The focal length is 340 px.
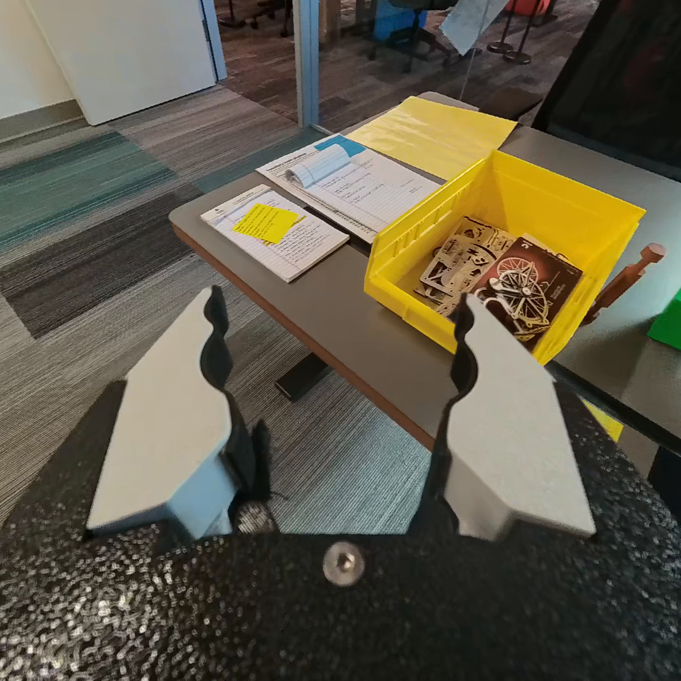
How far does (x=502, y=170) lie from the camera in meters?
0.50

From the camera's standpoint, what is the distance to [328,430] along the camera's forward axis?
41.69 inches

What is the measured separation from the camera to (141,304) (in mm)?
1294

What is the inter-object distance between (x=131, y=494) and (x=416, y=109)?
0.95 metres

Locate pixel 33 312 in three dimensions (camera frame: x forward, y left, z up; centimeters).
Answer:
(125.4, 112.2, 10.8)

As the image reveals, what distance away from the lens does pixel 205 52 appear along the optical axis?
224.9 centimetres

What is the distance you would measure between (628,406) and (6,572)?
500 mm

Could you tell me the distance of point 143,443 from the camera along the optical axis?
7.2 cm

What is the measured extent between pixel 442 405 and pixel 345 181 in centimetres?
43.7

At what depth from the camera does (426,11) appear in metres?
2.70

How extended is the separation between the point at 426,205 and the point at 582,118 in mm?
805

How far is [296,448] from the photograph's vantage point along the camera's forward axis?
102.6 centimetres

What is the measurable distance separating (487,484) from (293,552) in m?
0.04

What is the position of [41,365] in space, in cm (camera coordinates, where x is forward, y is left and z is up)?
(113.6, 98.0, -7.7)

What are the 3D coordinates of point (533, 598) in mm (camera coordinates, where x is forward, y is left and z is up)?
(48, -26, -34)

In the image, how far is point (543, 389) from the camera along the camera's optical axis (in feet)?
0.28

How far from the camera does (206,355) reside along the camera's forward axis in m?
0.10

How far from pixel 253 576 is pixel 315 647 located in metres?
0.01
